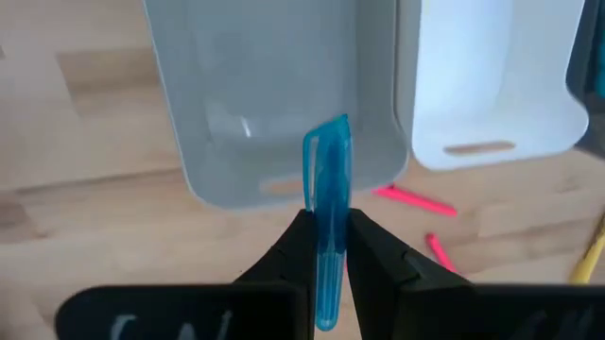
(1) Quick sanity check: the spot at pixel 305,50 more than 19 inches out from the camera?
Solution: No.
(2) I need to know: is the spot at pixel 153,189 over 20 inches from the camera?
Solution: No.
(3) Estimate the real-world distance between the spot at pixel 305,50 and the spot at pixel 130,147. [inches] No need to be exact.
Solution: About 6 inches.
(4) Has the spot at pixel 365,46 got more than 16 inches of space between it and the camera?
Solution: No.
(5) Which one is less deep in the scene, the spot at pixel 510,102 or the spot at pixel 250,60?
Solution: The spot at pixel 250,60.
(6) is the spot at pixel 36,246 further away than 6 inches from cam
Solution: Yes.
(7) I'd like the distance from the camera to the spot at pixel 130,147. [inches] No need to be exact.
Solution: About 9 inches.
